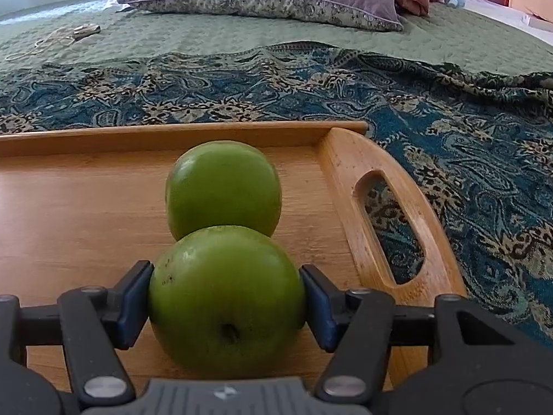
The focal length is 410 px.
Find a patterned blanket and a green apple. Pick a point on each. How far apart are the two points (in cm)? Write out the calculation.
Patterned blanket: at (544, 183), depth ≈ 25.1 cm
Green apple: at (227, 295), depth ≈ 10.4 cm
Offset across the image ≈ 25.1 cm
Depth offset = 25.1 - 10.4 = 14.7 cm
Total distance = sqrt(offset across the image^2 + depth offset^2) = sqrt(25.1^2 + 14.7^2) = 29.1 cm
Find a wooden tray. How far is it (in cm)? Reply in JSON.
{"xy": [50, 213], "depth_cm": 24.1}
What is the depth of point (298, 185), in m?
0.26
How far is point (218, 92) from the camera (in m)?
0.43
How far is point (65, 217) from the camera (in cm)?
23.7
